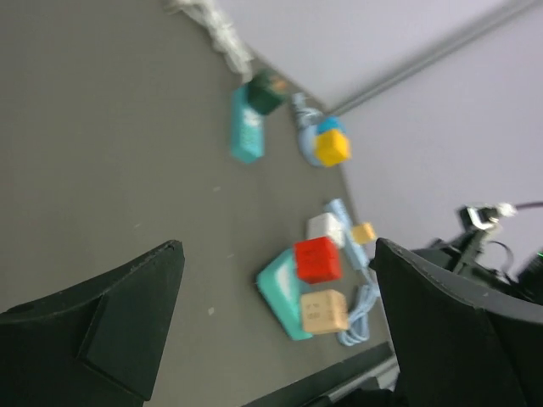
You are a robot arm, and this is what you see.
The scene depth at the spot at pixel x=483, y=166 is 79.0 cm.
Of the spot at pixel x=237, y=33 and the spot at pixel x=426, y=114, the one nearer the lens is the spot at pixel x=237, y=33.
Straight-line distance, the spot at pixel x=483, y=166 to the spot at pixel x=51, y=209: 86.4 cm.
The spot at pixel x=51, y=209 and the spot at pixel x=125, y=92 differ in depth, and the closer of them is the spot at pixel x=51, y=209.
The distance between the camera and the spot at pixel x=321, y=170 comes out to 85.3 cm.
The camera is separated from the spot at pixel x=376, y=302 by 81.8 cm.
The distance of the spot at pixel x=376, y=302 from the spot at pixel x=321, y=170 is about 35.7 cm.
